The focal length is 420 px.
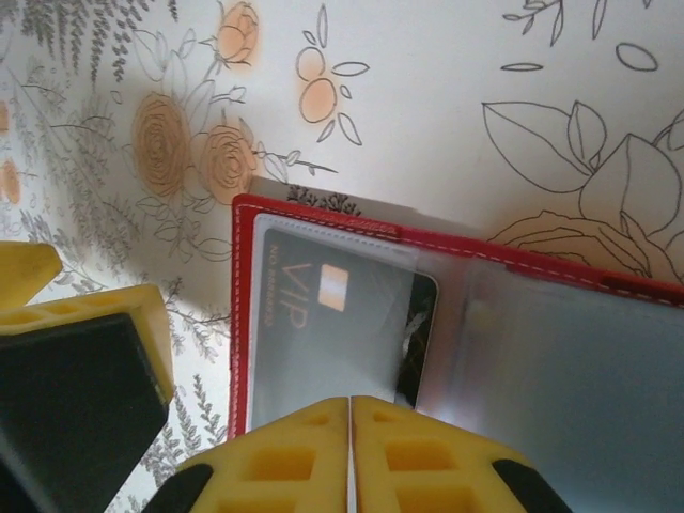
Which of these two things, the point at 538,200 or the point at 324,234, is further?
the point at 324,234

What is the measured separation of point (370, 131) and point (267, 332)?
6.6 cm

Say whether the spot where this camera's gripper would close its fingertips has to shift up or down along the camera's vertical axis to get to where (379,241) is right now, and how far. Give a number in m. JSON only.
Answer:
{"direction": "up", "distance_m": 0.039}

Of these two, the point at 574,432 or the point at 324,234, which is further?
the point at 324,234

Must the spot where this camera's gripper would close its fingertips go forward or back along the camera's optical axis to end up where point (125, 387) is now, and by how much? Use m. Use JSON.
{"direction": "forward", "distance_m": 0.018}

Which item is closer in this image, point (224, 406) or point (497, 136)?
point (497, 136)

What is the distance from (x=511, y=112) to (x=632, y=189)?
2.7 cm

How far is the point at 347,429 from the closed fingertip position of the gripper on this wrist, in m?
0.017

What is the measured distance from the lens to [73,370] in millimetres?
98

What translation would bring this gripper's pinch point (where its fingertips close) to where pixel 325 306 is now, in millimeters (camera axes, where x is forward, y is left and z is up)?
(17, 6, 22)

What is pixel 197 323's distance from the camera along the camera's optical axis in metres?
0.164

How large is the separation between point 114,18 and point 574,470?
21.1cm

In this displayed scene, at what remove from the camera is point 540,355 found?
0.265 ft

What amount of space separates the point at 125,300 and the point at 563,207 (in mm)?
117

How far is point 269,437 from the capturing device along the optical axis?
7.1cm

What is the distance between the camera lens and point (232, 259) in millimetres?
141

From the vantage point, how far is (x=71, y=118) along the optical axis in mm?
201

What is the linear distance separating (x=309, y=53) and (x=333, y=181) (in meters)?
0.035

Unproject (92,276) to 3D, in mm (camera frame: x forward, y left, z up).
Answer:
(215, 131, -10)

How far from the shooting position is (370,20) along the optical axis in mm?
100

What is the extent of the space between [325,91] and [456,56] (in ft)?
0.119

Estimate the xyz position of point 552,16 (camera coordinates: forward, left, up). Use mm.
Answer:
(78, -39, 45)

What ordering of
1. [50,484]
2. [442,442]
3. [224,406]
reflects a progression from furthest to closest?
[224,406], [50,484], [442,442]

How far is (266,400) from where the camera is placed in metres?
0.133

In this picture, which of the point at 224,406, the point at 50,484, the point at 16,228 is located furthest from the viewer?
the point at 16,228

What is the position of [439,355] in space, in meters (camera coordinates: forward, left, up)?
(0.094, -0.021, -0.022)

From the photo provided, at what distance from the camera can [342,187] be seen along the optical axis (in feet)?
0.369
